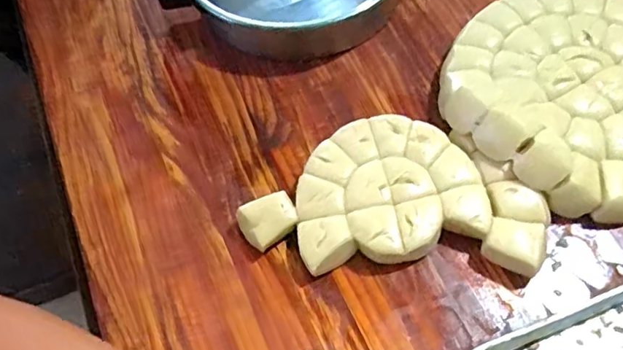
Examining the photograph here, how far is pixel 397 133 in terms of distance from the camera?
0.620m

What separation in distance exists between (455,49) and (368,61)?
118 millimetres

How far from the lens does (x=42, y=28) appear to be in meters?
0.793

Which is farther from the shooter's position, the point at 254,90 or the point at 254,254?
the point at 254,90

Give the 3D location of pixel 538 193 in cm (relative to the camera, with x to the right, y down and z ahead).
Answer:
(24.3, 2.0, 56.7)

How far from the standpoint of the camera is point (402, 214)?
0.570 meters

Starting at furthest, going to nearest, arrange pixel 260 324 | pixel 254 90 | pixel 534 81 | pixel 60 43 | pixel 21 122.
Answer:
1. pixel 21 122
2. pixel 60 43
3. pixel 254 90
4. pixel 534 81
5. pixel 260 324

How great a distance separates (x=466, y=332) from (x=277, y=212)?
23.6 cm

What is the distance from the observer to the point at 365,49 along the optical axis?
2.419ft

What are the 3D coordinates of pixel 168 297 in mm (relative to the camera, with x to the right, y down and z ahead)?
(-160, 137, 590)

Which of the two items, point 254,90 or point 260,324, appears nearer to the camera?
point 260,324

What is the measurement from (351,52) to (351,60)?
13 mm

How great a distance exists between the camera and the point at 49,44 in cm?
78.9

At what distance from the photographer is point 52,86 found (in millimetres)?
751

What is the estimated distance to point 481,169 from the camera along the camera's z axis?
593 mm

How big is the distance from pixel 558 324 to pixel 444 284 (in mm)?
120

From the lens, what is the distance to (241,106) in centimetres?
71.8

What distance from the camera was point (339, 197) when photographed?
58.6 cm

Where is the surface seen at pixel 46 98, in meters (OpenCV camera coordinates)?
(-0.377, -0.108, 0.751)

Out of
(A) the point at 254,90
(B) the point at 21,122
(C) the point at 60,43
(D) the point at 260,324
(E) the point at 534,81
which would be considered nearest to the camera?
(D) the point at 260,324

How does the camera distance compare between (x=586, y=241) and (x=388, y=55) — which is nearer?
(x=586, y=241)

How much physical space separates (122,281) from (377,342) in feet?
0.974

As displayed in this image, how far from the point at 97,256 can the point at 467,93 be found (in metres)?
0.471
